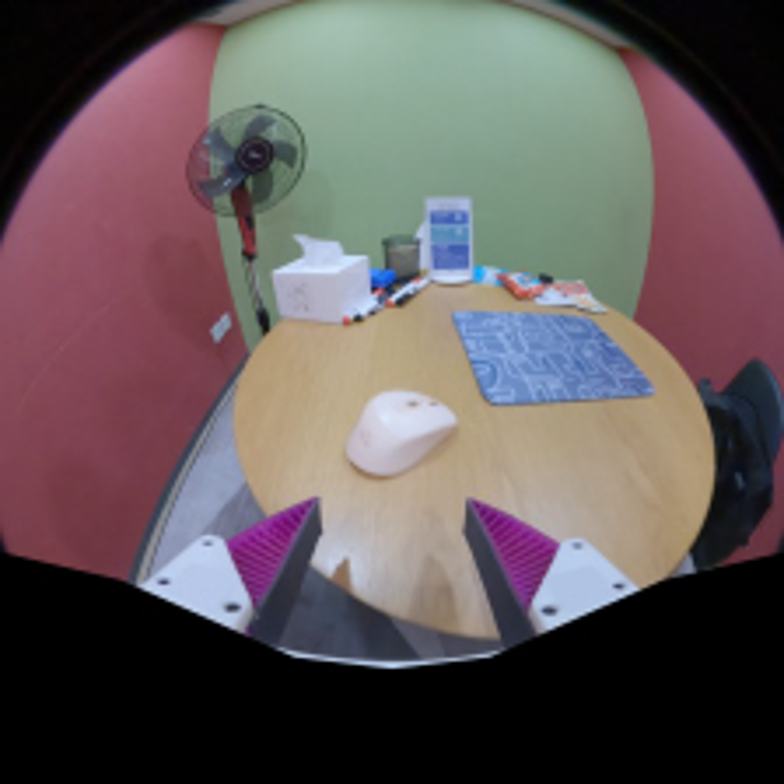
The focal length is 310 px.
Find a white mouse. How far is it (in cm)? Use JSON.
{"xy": [397, 428], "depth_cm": 26.6}
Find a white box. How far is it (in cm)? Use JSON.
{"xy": [302, 288], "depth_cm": 49.3}
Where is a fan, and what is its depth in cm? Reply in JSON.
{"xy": [246, 162], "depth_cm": 67.1}
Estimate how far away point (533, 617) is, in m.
0.060
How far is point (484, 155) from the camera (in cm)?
102.0
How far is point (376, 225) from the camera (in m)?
1.280
